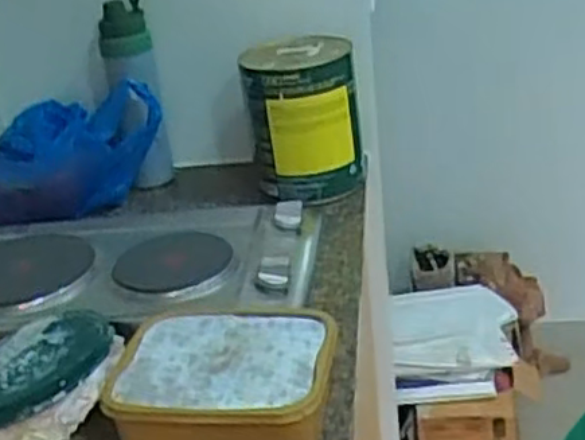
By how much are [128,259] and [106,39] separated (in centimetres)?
38.2

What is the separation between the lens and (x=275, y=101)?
3.885 ft

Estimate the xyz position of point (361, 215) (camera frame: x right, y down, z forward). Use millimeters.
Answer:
(97, -6, 1217)

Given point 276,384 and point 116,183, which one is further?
point 116,183

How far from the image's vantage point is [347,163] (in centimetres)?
125.1

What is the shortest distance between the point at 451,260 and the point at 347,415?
1.49 metres

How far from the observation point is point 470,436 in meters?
1.91

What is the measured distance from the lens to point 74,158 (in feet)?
4.10

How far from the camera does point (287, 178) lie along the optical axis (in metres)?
1.26

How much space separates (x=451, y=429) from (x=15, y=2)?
1.24 meters

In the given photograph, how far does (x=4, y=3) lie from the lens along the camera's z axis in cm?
133.6

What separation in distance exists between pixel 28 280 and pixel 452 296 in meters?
1.14

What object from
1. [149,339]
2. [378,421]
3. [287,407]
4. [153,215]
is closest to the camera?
[287,407]

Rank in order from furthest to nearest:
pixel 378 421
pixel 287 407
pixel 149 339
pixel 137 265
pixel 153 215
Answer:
pixel 378 421 > pixel 153 215 > pixel 137 265 > pixel 149 339 > pixel 287 407

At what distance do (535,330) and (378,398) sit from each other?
0.72 meters

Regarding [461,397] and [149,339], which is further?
[461,397]

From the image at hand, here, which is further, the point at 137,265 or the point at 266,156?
the point at 266,156

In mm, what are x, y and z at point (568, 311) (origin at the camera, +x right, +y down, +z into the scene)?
(777, 258, 2432)

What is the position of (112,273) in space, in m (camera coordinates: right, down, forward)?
(-0.233, 0.069, 1.124)

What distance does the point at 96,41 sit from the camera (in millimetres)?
1326

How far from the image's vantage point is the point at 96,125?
1.27m

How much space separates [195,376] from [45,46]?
0.75 metres

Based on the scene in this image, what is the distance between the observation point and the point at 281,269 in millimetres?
984
